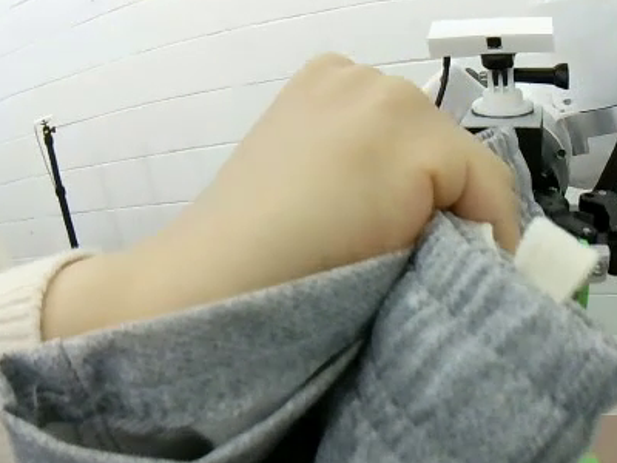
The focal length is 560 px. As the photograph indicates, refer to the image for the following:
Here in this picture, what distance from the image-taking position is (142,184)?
206.3 cm

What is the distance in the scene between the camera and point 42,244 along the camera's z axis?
2.345 m

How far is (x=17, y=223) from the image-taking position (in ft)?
7.733

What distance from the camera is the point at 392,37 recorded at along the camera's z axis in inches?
65.42

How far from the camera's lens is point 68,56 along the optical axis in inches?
78.76

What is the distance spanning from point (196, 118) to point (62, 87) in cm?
63.6

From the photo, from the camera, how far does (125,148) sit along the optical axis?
204.2 centimetres

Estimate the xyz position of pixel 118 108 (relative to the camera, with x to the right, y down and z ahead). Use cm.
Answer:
(-72.1, -47.2, 200.4)

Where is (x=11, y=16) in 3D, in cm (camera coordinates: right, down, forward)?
(-126.0, -93.5, 202.2)

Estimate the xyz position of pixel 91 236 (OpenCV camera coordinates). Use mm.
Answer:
(-910, 7, 2228)

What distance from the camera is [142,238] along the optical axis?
213.8 centimetres

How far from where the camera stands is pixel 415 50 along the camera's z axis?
1651 mm

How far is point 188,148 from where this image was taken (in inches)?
77.21

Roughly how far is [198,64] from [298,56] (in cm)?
36.1
